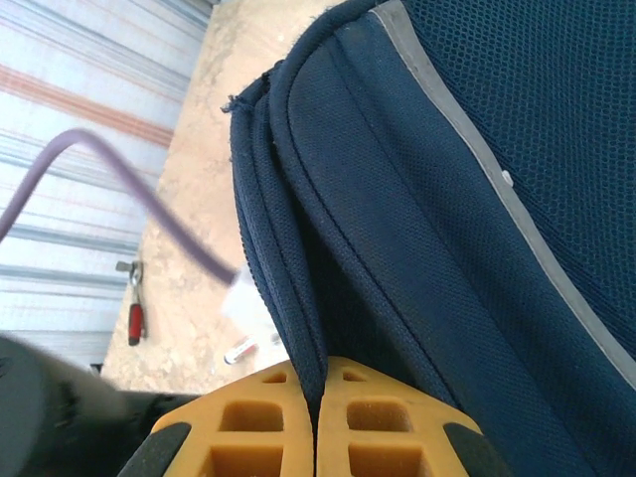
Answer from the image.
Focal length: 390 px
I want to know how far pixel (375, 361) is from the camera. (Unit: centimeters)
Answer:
Depth: 9.3 centimeters.
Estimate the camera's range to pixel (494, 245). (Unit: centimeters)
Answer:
About 11.5 centimeters.
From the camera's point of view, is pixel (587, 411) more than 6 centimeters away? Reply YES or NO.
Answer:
YES
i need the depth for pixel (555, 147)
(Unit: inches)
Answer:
About 5.1 inches.
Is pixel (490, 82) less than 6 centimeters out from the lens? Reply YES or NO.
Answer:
NO
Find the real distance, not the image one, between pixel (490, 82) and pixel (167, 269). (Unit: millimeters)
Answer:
Roughly 571 millimeters.
